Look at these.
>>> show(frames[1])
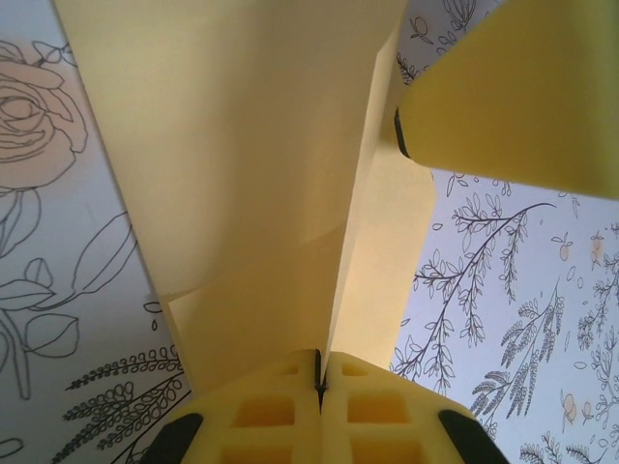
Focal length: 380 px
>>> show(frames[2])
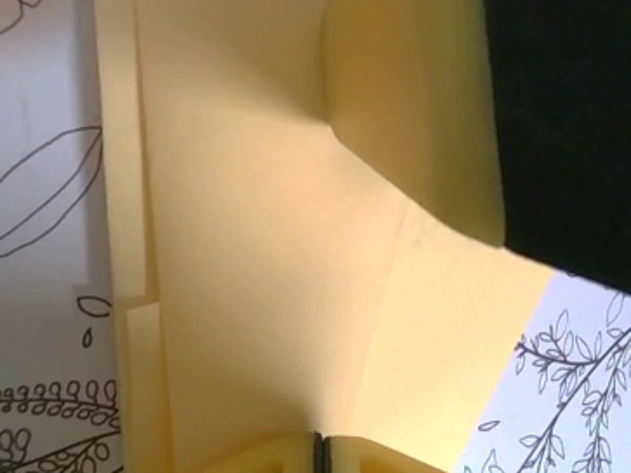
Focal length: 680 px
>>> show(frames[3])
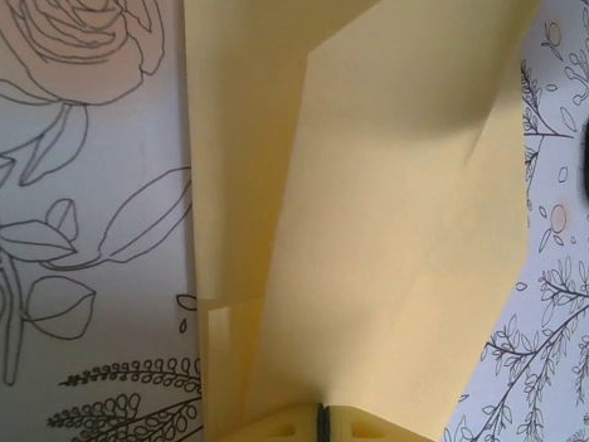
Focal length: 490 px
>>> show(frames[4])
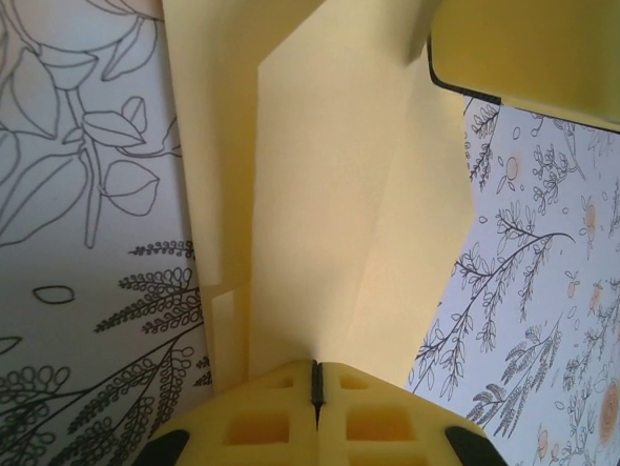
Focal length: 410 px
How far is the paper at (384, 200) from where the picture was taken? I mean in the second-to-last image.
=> Roughly 10.0 cm.
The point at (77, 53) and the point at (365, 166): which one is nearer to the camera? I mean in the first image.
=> The point at (77, 53).
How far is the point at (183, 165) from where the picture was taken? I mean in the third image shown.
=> Roughly 8.1 cm.
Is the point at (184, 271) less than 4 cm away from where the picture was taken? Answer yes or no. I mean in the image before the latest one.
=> No.
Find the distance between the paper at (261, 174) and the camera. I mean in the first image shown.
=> Roughly 10.0 cm.
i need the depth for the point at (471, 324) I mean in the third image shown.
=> Roughly 12.2 cm.
